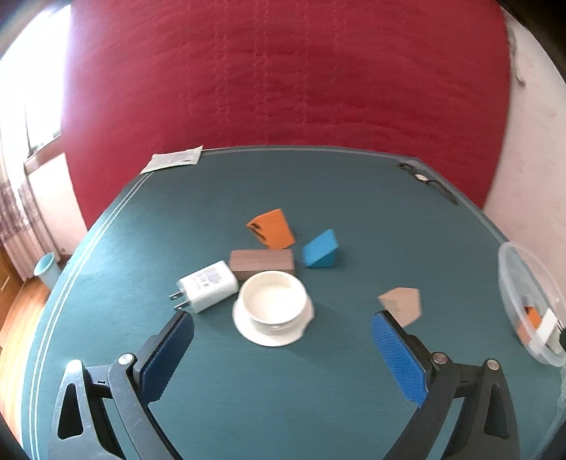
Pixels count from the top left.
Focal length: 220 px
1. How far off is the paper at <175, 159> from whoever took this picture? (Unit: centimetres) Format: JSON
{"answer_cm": 44}
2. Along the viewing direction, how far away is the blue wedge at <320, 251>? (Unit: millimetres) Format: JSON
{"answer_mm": 212}
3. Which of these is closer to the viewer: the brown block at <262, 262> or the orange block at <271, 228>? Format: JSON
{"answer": "brown block"}
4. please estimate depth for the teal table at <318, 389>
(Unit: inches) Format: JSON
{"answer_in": 5}
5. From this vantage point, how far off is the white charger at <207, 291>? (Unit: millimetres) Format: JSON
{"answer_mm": 165}
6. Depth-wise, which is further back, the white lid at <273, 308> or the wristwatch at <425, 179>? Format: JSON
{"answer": "wristwatch"}
